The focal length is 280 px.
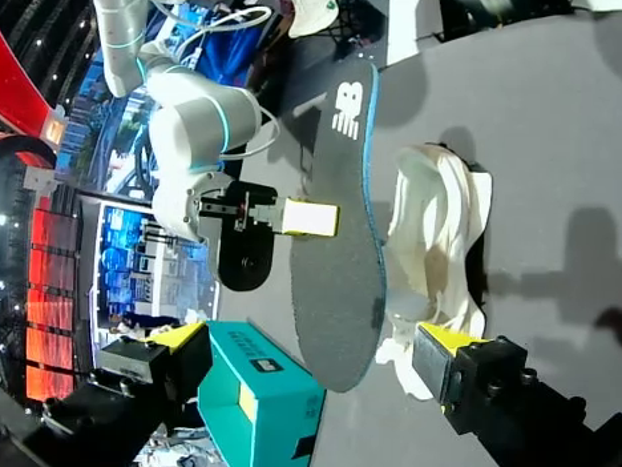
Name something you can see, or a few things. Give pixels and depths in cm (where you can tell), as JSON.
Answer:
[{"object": "shoe", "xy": [440, 234]}, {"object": "insole", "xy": [340, 248], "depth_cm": 19.5}]

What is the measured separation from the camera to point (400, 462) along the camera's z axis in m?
0.303

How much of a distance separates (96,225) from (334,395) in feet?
18.040

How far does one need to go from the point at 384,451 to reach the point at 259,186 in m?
0.425

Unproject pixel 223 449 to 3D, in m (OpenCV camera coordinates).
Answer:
(-0.218, 0.523, 0.512)

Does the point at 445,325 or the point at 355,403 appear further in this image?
the point at 355,403

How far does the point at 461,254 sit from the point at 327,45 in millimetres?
2508

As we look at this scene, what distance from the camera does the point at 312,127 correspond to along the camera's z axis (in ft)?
2.070

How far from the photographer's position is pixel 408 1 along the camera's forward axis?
2.274 feet

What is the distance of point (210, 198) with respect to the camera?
0.230 meters

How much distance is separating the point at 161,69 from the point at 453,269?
2.031ft

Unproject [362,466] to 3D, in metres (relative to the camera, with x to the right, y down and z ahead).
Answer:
(0.081, 0.402, 0.355)

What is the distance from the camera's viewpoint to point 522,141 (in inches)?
9.86

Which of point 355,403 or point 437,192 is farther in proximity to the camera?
point 355,403

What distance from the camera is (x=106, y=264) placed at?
405.0 cm

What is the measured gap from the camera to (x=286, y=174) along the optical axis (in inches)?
27.62

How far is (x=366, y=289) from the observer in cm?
17.3

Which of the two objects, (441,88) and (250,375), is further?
(250,375)
